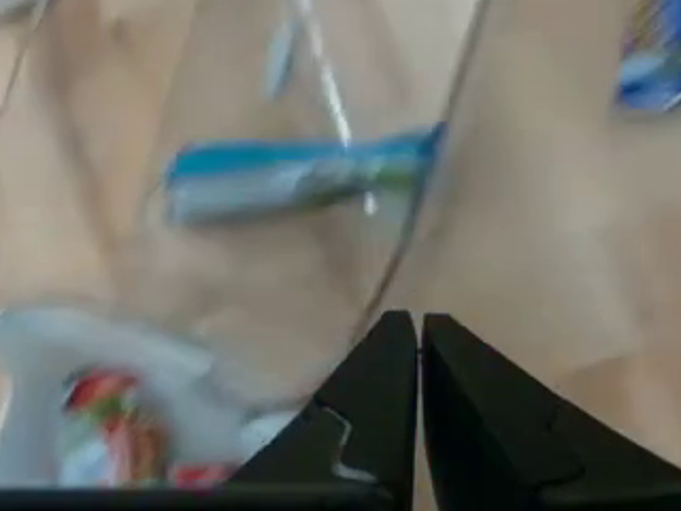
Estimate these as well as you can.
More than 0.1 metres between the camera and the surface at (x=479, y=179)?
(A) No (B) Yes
(B)

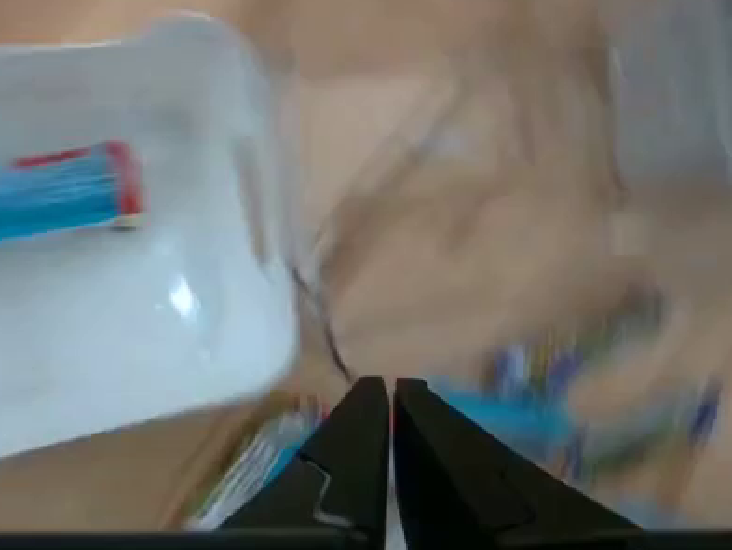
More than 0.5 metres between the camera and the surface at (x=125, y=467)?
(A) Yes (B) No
(B)

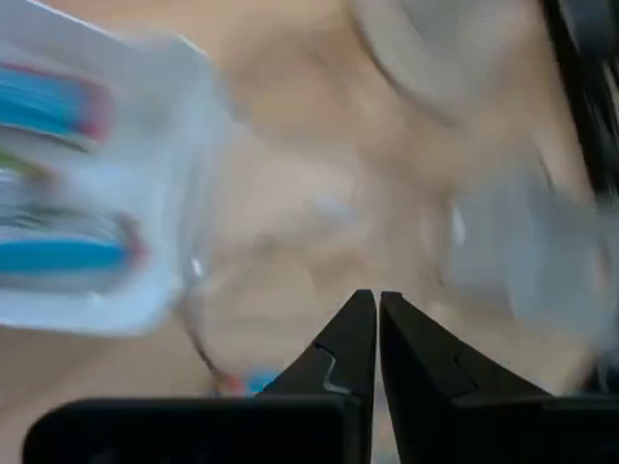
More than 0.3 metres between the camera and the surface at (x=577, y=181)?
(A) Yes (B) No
(A)

